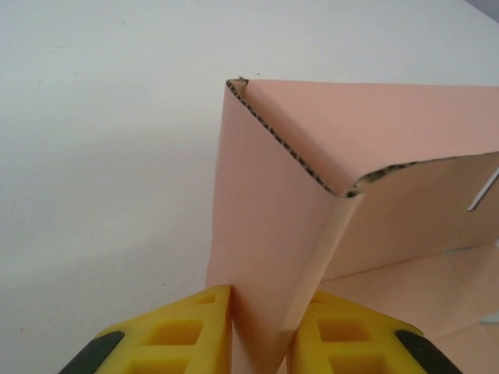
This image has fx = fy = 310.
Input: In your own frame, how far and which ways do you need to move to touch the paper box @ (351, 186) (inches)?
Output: 0.6 inches right, then 2.0 inches up, then 1.0 inches back
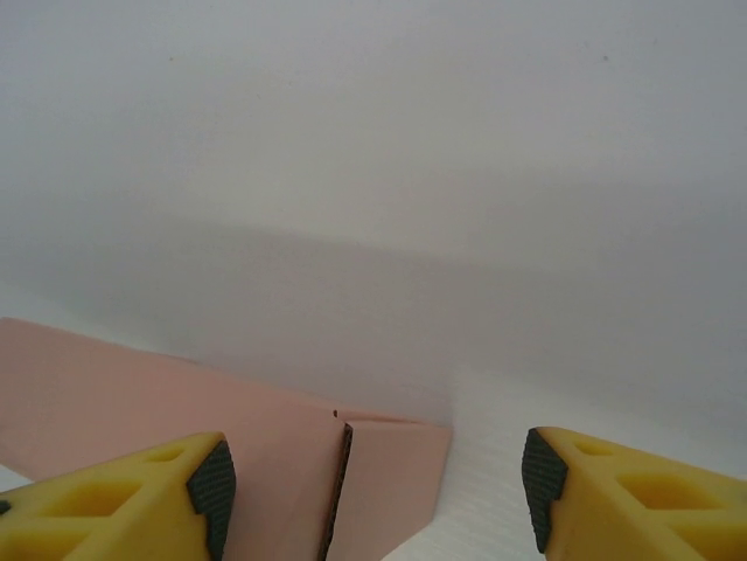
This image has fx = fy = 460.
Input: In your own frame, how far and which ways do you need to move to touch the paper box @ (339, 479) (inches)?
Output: 0.4 inches left, then 0.7 inches down, then 0.3 inches forward
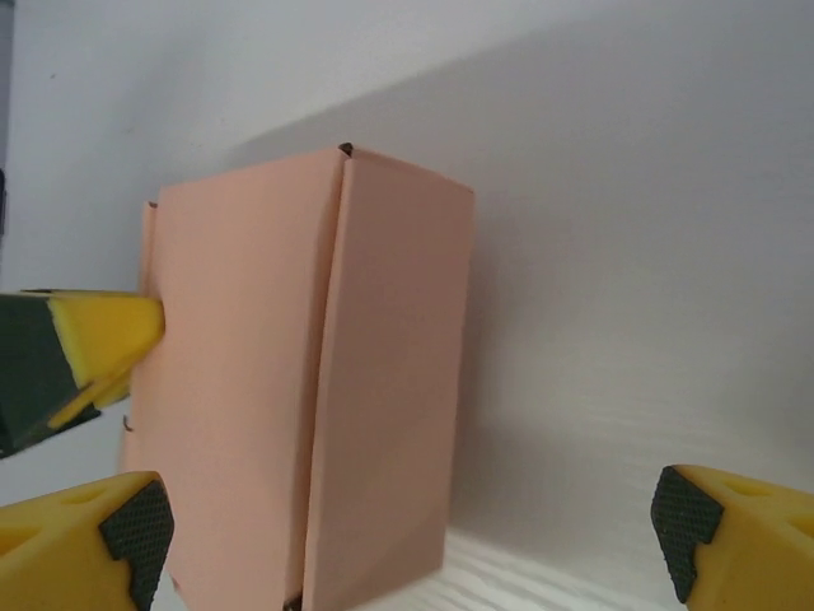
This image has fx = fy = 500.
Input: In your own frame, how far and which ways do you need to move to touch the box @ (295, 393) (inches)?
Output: 1.0 inches left, then 0.4 inches up, then 0.7 inches forward
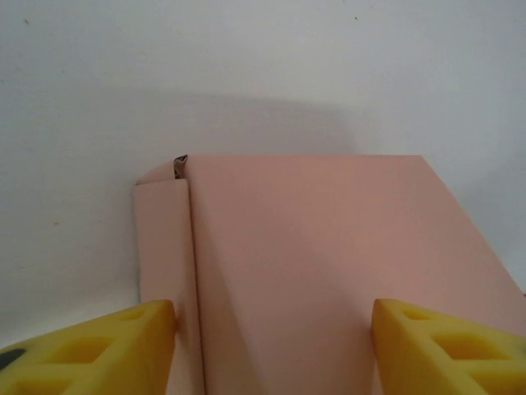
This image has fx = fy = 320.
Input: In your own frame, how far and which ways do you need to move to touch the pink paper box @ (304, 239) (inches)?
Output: 0.4 inches right, then 0.7 inches up, then 0.6 inches forward
